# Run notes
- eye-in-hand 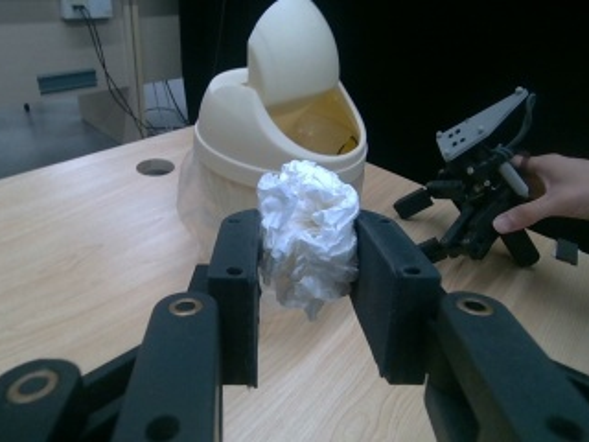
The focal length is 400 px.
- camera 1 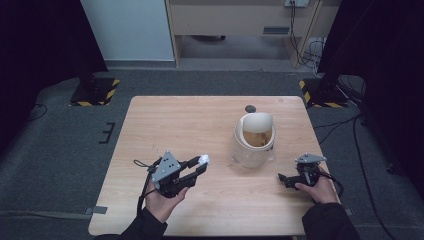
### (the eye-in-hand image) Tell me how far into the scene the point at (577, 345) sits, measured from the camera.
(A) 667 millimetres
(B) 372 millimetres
B

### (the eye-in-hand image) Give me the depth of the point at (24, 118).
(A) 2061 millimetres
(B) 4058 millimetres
A

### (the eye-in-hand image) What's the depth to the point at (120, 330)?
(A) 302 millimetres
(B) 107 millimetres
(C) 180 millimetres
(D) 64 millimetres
A

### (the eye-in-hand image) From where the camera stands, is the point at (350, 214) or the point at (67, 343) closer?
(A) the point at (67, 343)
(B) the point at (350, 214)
B

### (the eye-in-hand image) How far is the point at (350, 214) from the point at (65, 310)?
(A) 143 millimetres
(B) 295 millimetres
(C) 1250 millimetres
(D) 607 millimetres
B

